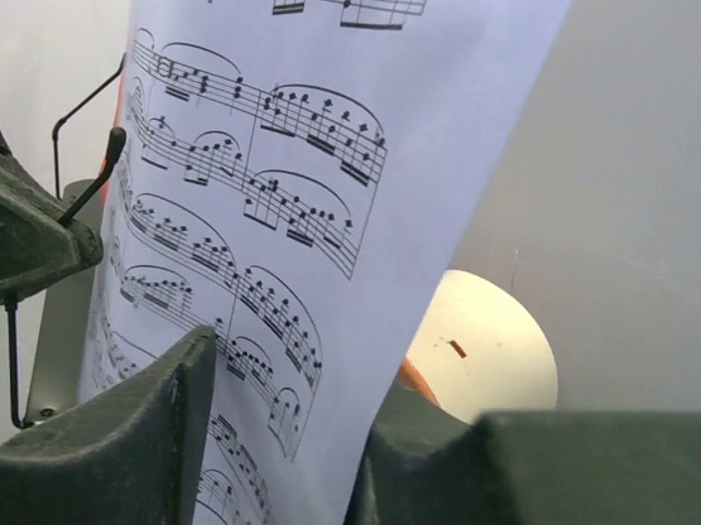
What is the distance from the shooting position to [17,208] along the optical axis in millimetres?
189

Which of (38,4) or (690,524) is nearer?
(690,524)

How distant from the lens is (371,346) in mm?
102

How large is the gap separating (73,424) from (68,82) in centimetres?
72.1

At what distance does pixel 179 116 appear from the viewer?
139mm

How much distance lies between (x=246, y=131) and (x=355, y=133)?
32 mm

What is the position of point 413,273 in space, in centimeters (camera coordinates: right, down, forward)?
(1.1, 0.2, 9.7)

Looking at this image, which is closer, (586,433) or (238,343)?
(586,433)

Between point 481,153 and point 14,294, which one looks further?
point 14,294

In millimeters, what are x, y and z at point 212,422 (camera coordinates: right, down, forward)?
(-37, 43, 142)

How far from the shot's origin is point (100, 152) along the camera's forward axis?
72.2 cm

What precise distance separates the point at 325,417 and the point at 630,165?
0.569 m

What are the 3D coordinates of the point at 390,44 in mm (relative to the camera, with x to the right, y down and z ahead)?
(7, -38, 98)

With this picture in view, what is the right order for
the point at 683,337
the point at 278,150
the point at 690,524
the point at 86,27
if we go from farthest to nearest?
the point at 86,27 > the point at 683,337 > the point at 278,150 > the point at 690,524

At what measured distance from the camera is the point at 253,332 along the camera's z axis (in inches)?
5.02

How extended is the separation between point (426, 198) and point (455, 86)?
1.9 centimetres

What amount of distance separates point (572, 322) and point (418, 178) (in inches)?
26.22

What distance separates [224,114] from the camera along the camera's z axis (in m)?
0.129

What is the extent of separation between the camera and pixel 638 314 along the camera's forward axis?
63.5 centimetres

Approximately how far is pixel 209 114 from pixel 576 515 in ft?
0.400

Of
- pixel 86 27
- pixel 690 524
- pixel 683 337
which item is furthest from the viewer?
pixel 86 27

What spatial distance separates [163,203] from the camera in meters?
0.146

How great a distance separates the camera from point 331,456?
0.105 m
